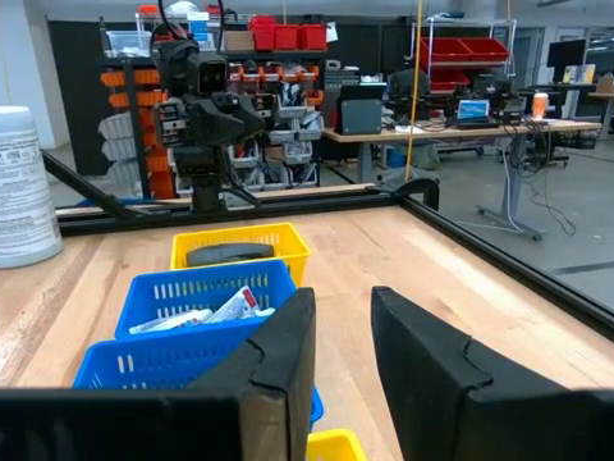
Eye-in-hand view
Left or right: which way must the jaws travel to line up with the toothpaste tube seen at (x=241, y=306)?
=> left
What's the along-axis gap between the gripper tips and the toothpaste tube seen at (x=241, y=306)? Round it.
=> 0.27 m
